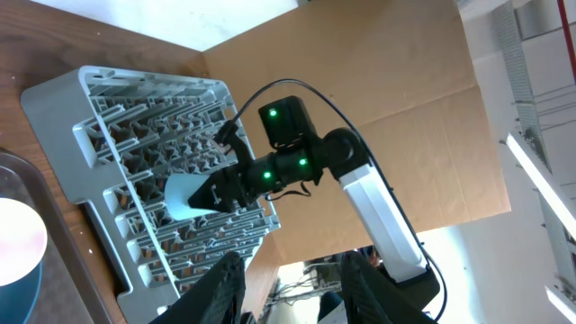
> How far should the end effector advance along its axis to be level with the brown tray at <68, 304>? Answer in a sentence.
Along where the gripper points, the separation between its tips and the brown tray at <68, 304> is 7.0 inches.
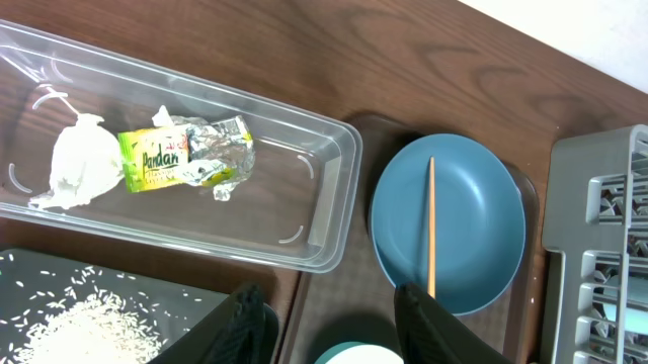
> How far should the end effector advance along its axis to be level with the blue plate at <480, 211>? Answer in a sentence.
Along where the gripper points, the separation between its tips and the blue plate at <480, 211> is 11.5 inches.
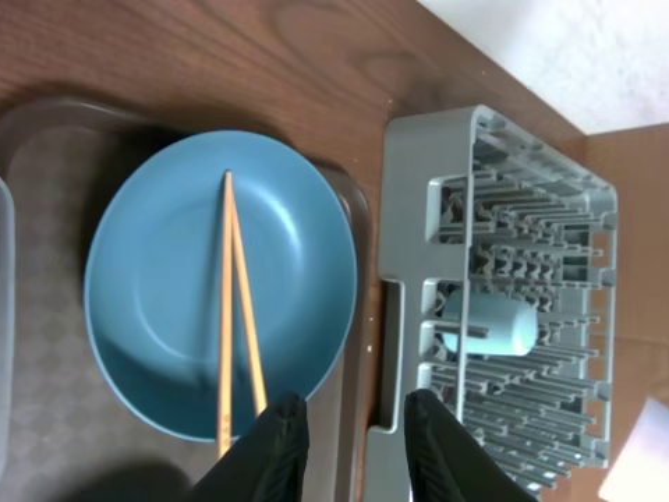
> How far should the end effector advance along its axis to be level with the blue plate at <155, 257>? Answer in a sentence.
Along where the gripper points, the separation between its tips and the blue plate at <155, 257> is 7.7 inches.
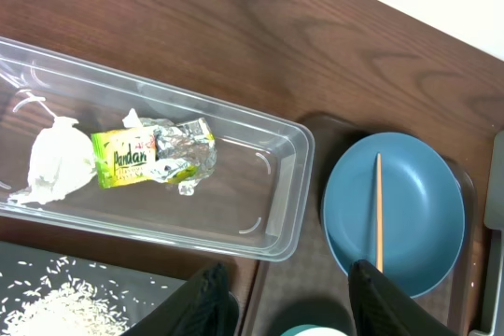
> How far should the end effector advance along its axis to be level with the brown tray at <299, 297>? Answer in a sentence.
Along where the gripper points, the separation between its tips and the brown tray at <299, 297> is 7.5 inches.
